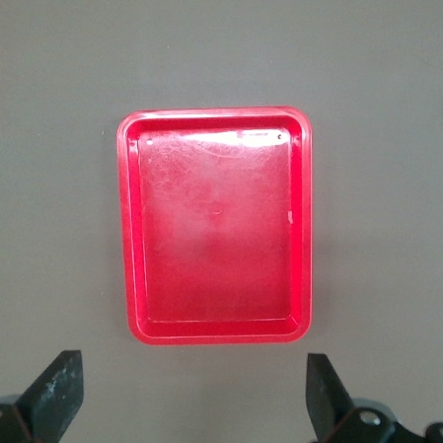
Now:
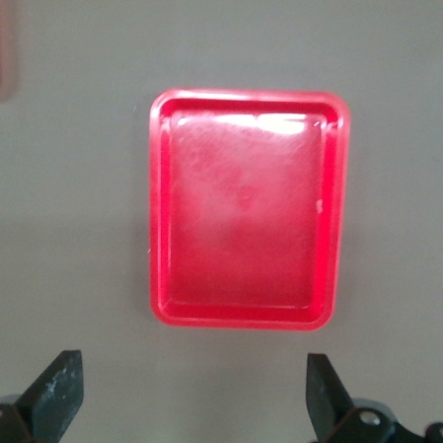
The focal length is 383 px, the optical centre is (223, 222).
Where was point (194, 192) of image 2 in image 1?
[166, 211]
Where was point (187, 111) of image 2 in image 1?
[154, 133]
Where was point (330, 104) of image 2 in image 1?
[292, 117]
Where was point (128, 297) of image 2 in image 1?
[107, 319]
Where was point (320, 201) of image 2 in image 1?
[290, 213]
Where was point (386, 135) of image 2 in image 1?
[350, 144]
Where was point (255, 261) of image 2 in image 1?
[230, 276]
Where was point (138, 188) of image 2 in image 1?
[111, 210]
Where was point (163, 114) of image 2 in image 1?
[130, 137]
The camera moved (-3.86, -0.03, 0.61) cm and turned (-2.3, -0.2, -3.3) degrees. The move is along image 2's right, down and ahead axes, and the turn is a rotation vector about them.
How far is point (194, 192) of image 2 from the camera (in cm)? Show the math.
Match in image 1: (166, 211)
Lens distortion: small
With the camera's turn undone = (166, 211) rotated by (2.3, 0.2, 3.3) degrees = (168, 192)
Disparity in x = 168 - 194 = -26 px
Pixels from centre = 168 - 223 = -55 px
Depth = (focal length · move right - pixels from centre · move ahead) / disparity = (383 · (-3.86) - (-55) · 0.61) / (-26) = (-1478.38 - (-33.55)) / (-26) = -1444.83 / (-26) = 55.6 cm
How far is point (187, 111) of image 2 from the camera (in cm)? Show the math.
Match in image 1: (154, 133)
Lens distortion: small
With the camera's turn undone = (154, 133) rotated by (2.3, 0.2, 3.3) degrees = (160, 113)
Disparity in x = 160 - 187 = -27 px
Pixels from centre = 160 - 223 = -63 px
Depth = (focal length · move right - pixels from centre · move ahead) / disparity = (383 · (-3.86) - (-63) · 0.61) / (-27) = (-1478.38 - (-38.43)) / (-27) = -1439.95 / (-27) = 53.3 cm
